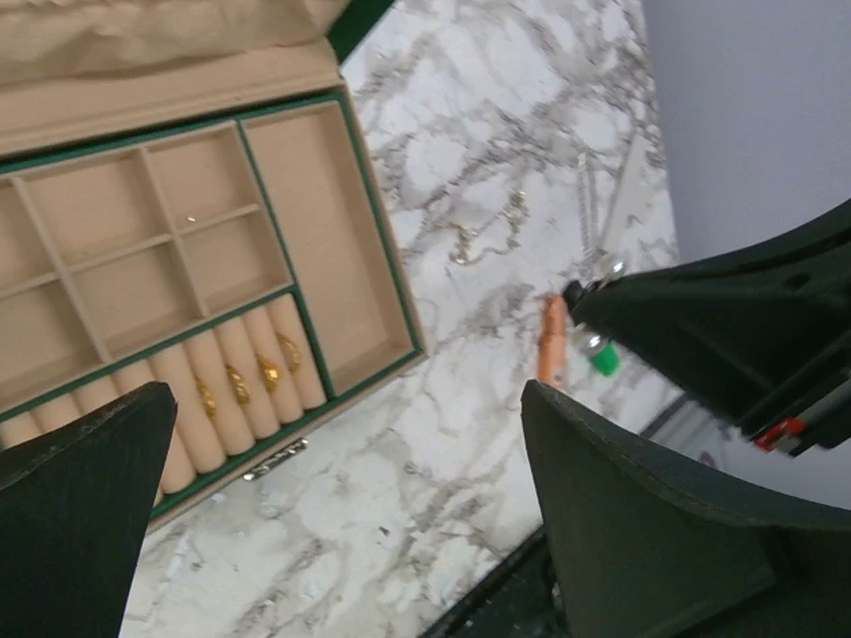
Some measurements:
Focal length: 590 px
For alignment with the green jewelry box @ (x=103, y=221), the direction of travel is left.
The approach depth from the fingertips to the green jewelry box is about 12 cm.
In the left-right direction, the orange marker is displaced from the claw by 17 cm right.
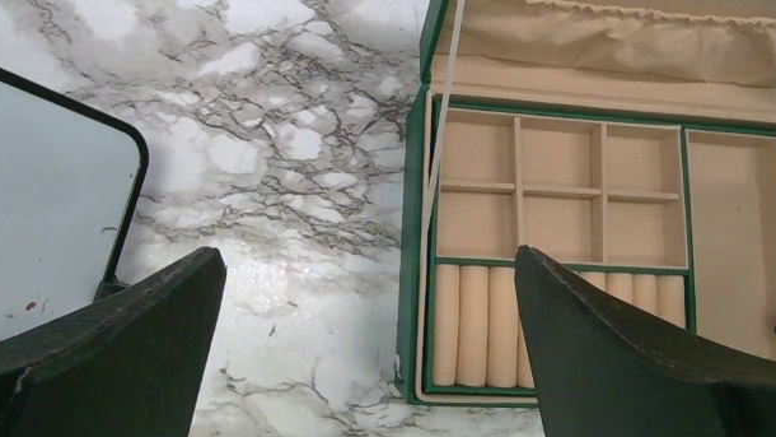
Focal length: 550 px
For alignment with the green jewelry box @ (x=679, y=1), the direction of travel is right.
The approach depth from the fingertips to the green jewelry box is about 17 cm.
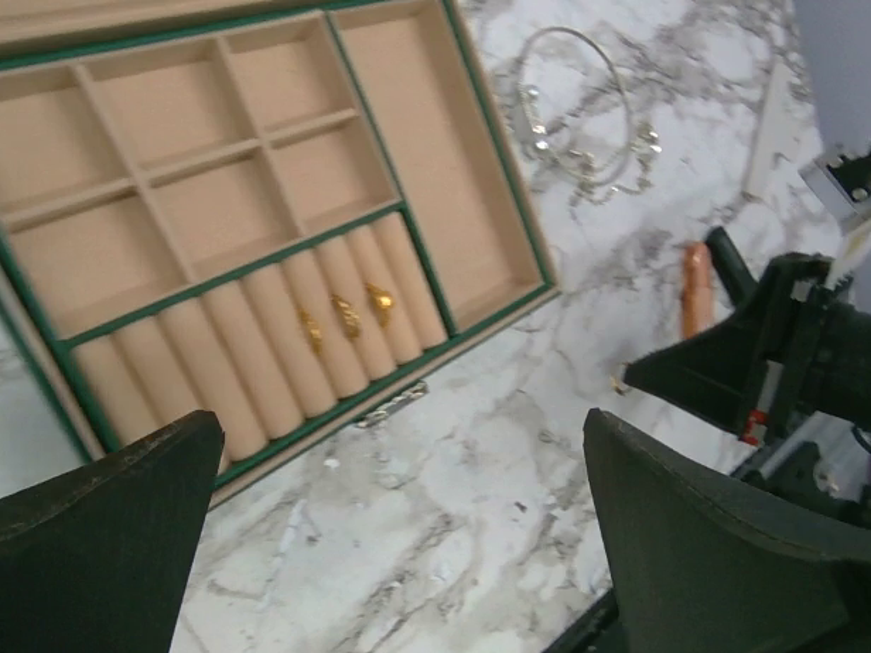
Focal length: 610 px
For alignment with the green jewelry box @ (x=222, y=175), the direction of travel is left.
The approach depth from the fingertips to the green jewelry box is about 13 cm.
